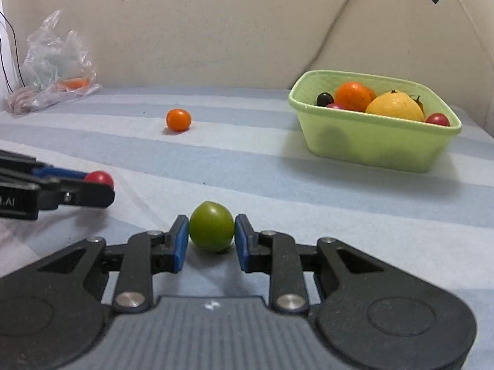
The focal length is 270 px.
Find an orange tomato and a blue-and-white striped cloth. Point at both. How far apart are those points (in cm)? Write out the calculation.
Orange tomato: pixel (178, 119), depth ≈ 32.4 cm
Blue-and-white striped cloth: pixel (253, 156), depth ≈ 26.5 cm
Difference across the image ≈ 9.1 cm
Depth difference = 32.4 − 26.5 = 5.9 cm
Straight-line distance = √(difference across the image² + depth difference²) = √(9.1² + 5.9²) = 10.8 cm
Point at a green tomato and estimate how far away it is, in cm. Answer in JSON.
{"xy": [211, 231], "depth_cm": 13.7}
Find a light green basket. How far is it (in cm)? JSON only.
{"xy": [373, 138], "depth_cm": 20.2}
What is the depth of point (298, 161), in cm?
24.8
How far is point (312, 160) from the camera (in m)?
0.245
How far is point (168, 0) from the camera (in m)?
0.477
